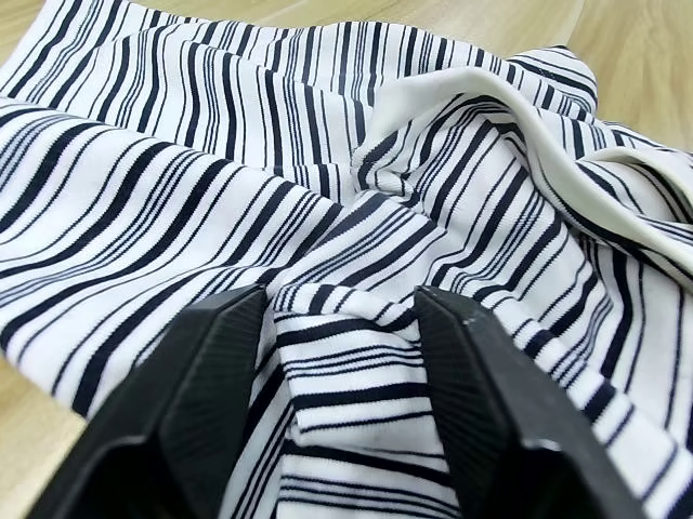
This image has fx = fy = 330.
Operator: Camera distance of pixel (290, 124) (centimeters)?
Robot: 14.6 centimeters
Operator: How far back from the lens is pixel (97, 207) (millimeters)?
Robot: 107 millimeters
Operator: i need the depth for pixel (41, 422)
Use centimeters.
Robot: 8.1 centimeters
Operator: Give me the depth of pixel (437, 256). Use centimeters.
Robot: 11.5 centimeters
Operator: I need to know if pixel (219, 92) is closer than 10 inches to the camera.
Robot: Yes
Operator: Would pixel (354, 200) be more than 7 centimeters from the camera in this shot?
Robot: Yes
